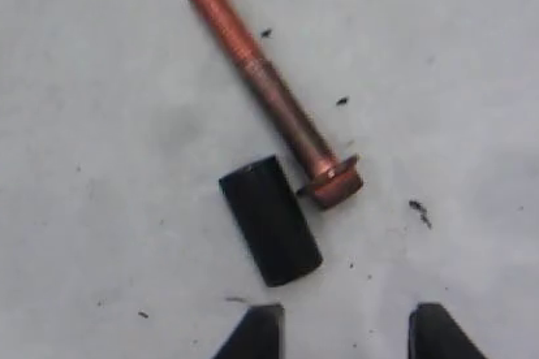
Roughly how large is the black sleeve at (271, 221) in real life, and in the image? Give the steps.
True span ≈ 3.5 cm
Endpoints: (245, 165), (298, 277)
Apparent span = √((298 - 245)² + (277 - 165)²) = 124 px
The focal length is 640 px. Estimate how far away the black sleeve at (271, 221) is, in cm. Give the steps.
Distance from the camera = focal length · true span / apparent span = 640 · 3.5 / 124 = 18.1 cm
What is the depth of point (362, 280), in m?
0.197
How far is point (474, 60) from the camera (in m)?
0.199
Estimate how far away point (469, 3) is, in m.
0.198
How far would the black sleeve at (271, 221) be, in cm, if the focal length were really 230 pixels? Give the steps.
Distance from the camera = focal length · true span / apparent span = 230 · 3.5 / 124 = 6.5 cm
